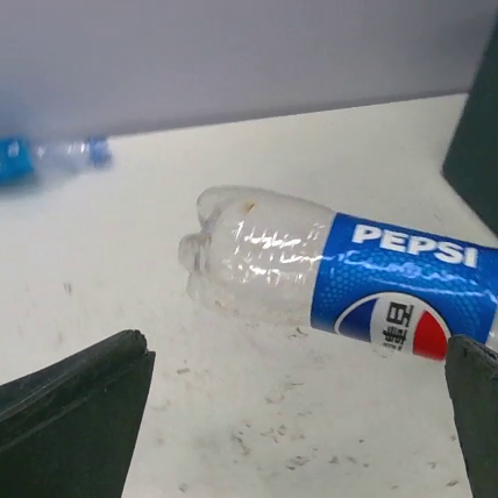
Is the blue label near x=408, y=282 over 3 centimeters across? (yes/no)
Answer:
Yes.
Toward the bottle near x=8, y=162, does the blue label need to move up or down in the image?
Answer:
up
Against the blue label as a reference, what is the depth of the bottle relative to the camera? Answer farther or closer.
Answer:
farther
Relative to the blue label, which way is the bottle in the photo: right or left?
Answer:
left
